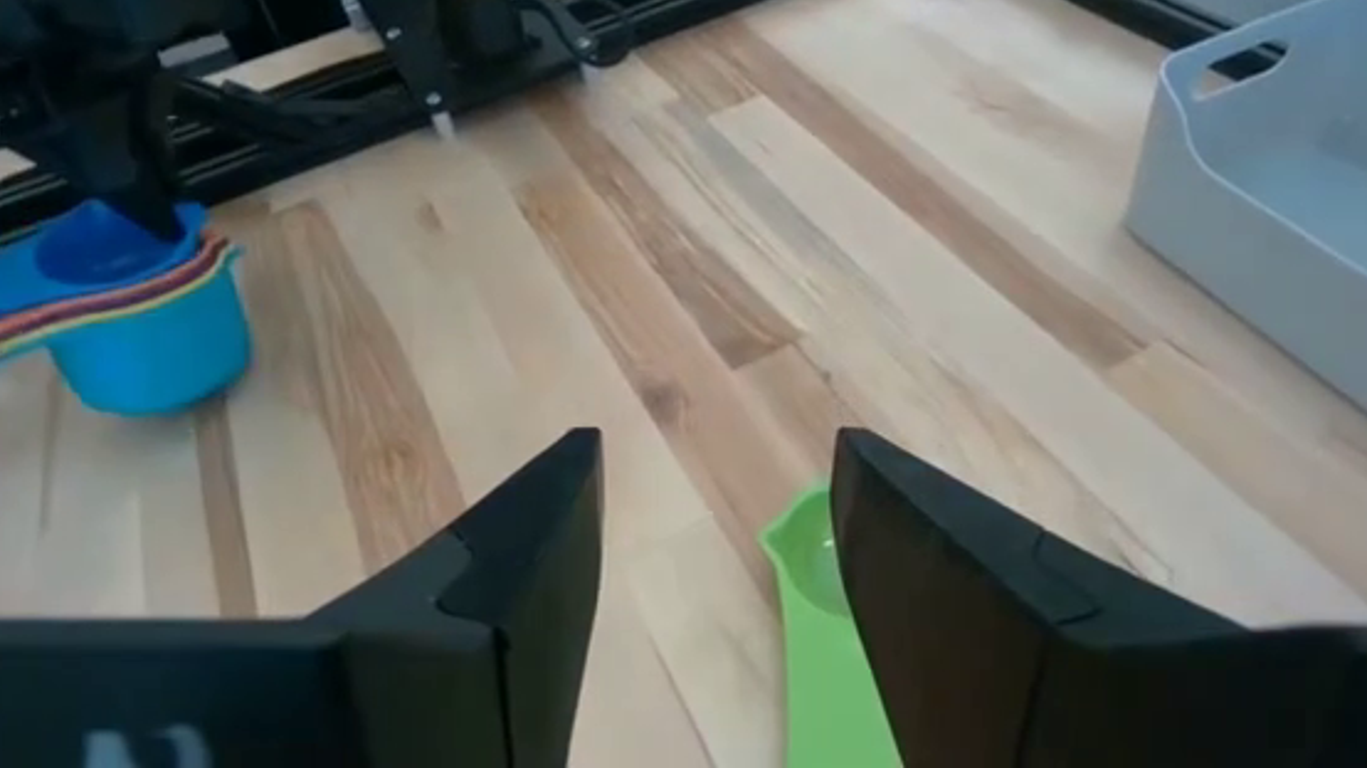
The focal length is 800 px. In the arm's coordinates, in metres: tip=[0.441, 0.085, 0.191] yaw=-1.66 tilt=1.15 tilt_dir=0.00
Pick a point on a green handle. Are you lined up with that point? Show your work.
Green handle: pixel (813, 603)
Spot straight below the gripper: below the picture
Gap right in the picture ≈ 0.013 m
Gap up in the picture ≈ 0.060 m
Picture right, in the arm's axes = (cos(yaw), sin(yaw)) = (cos(-1.66), sin(-1.66)) = (-0.089, -0.996)
Picture up, in the arm's axes = (-sin(yaw), cos(yaw)) = (0.996, -0.089)
Move = gap right × picture right + gap up × picture up = 0.013 × (-0.089, -0.996) + 0.060 × (0.996, -0.089) = (0.059, -0.018) m
Target = tip + move = (0.441, 0.085) + (0.059, -0.018) = (0.500, 0.067) m
Distance to move = √(0.059² + (-0.018)²) = 0.062 m
Lined up (within 0.02 m)? 0.062 ≥ 0.02, so no
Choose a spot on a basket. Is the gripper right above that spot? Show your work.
Basket: pixel (1301, 174)
Spot straight below the gripper: below the picture
Gap right in the picture ≈ 0.289 m
Gap up in the picture ≈ 0.279 m
Picture right, in the arm's axes = (cos(yaw), sin(yaw)) = (cos(-1.66), sin(-1.66)) = (-0.089, -0.996)
Picture up, in the arm's axes = (-sin(yaw), cos(yaw)) = (0.996, -0.089)
Move = gap right × picture right + gap up × picture up = 0.289 × (-0.089, -0.996) + 0.279 × (0.996, -0.089) = (0.252, -0.313) m
Target = tip + move = (0.441, 0.085) + (0.252, -0.313) = (0.693, -0.228) m
Distance to move = √(0.252² + (-0.313)²) = 0.402 m
Lined up (within 0.02 m)? 0.402 ≥ 0.02, so no
